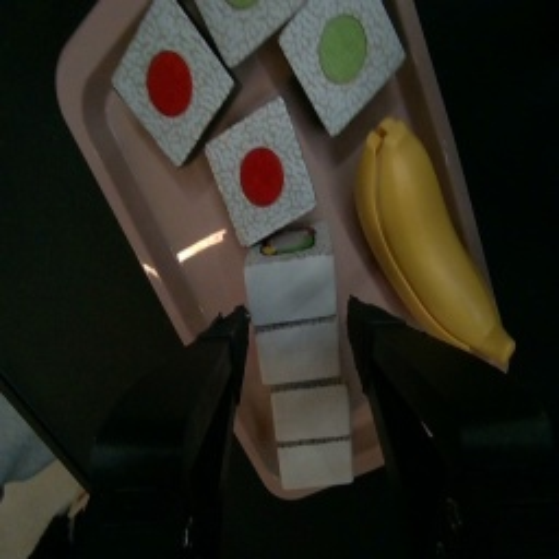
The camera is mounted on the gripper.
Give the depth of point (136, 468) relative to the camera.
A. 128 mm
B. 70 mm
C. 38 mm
B
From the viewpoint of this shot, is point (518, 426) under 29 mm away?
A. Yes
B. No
B
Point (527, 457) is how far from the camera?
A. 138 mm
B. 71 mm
B
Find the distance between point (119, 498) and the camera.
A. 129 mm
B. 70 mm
B
